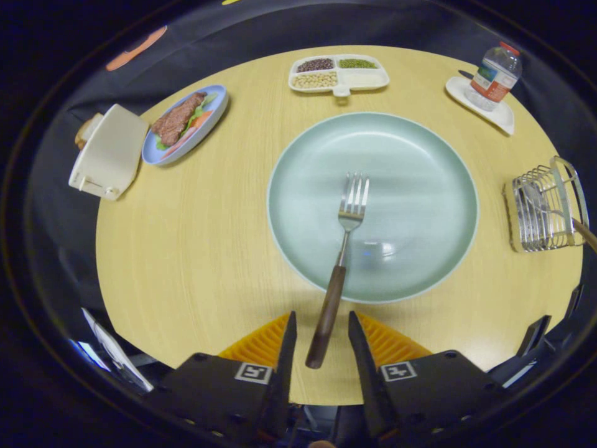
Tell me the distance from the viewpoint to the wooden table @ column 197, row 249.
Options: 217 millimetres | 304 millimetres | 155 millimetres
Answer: 217 millimetres
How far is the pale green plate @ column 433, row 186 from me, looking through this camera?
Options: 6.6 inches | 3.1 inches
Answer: 6.6 inches
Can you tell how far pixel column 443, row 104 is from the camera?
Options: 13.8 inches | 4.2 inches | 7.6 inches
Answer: 7.6 inches
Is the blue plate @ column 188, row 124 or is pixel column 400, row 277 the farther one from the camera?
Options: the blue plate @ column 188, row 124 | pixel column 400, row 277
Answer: the blue plate @ column 188, row 124
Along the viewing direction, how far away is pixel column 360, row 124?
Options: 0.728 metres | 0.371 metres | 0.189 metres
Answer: 0.189 metres
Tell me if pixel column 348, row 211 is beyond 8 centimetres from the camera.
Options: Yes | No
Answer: Yes
